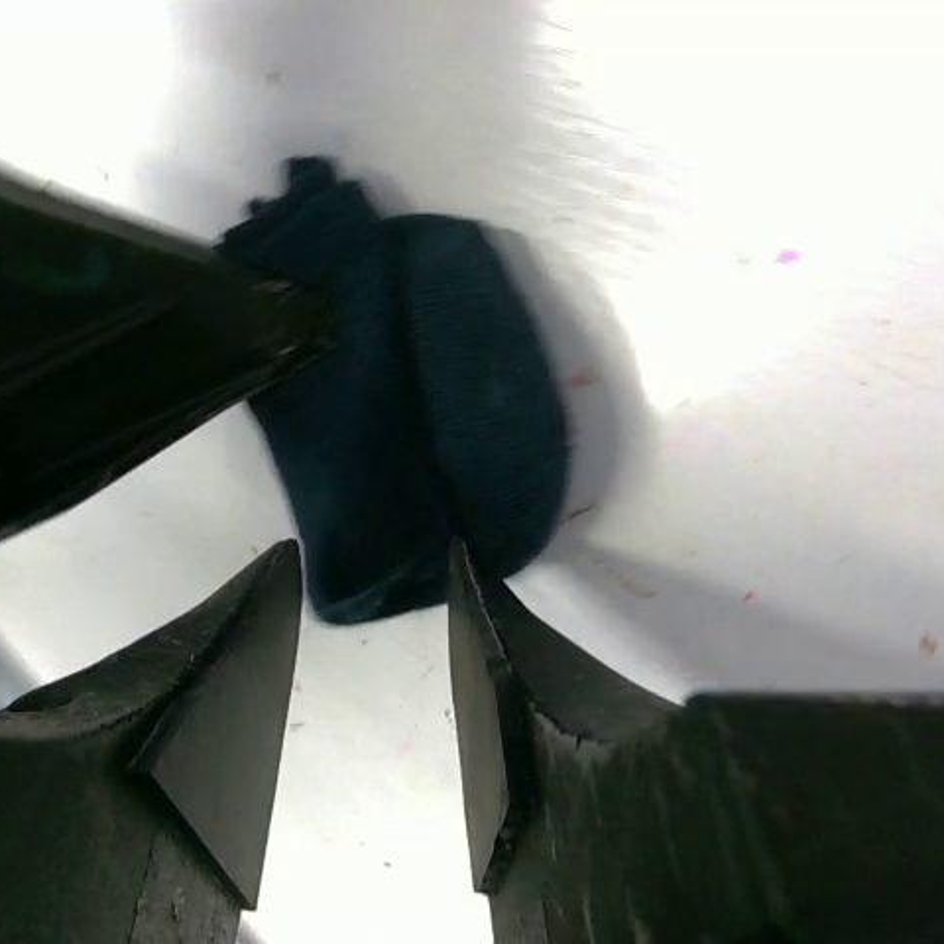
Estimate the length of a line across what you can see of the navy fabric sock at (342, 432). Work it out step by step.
Physical size ≈ 9.8 cm
Opposite edges: (289, 182), (382, 617)
Size in pixels = √((382 − 289)² + (617 − 182)²) = 445 px
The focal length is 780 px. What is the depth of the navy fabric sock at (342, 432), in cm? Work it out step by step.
Depth = focal length × physical size ÷ size in pixels = 780 × 9.8 ÷ 445 = 17.2 cm
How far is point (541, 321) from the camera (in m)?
0.153
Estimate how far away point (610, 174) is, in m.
0.137
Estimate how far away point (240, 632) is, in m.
0.101
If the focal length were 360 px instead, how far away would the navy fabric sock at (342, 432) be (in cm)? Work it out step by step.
Depth = focal length × physical size ÷ size in pixels = 360 × 9.8 ÷ 445 = 7.9 cm
